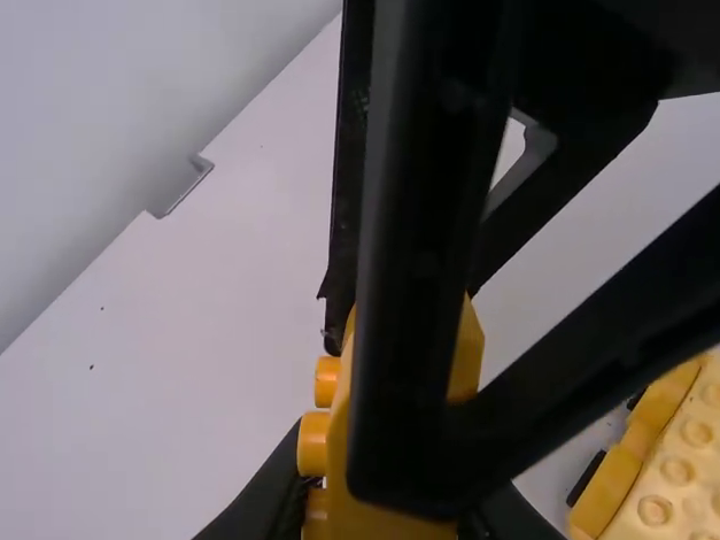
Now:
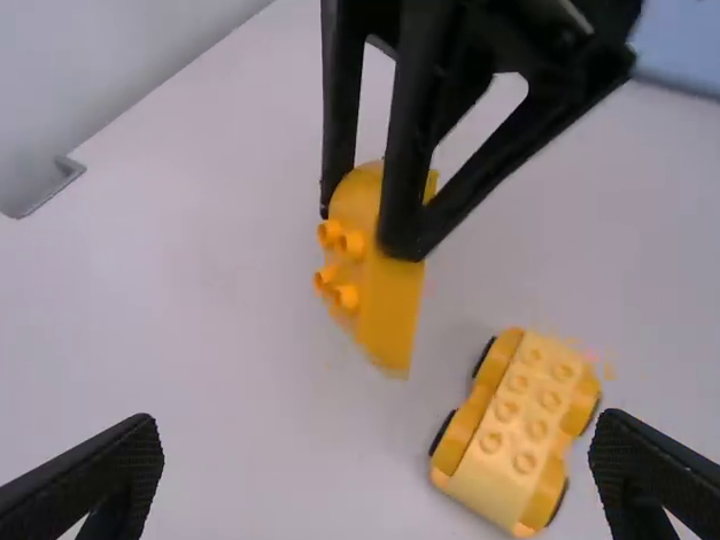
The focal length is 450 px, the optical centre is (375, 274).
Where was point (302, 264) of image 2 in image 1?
hidden
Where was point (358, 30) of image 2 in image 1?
moved
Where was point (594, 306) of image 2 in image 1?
out of view
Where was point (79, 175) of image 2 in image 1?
[209, 172]
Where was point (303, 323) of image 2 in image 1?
hidden
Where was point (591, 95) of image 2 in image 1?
moved
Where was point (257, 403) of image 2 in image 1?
hidden
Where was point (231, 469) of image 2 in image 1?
hidden
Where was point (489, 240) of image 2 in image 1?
[653, 226]
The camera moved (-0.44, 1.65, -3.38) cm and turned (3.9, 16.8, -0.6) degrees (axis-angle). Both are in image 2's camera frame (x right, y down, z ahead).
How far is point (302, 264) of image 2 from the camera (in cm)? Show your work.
Match in image 1: hidden, so can't triangulate
Depth ~ 30.2 cm
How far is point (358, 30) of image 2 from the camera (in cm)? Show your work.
Match in image 1: it moved, so can't triangulate
Depth ~ 13.4 cm
